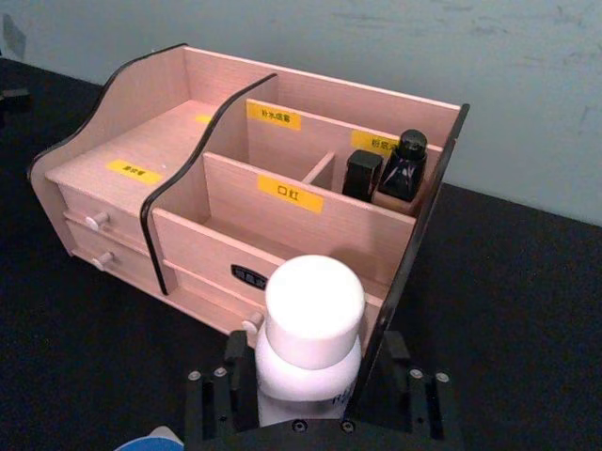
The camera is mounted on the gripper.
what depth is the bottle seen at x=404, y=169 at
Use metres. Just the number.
0.229

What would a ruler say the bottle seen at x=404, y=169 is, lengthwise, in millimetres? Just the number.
43

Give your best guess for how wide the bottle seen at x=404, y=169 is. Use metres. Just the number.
0.022

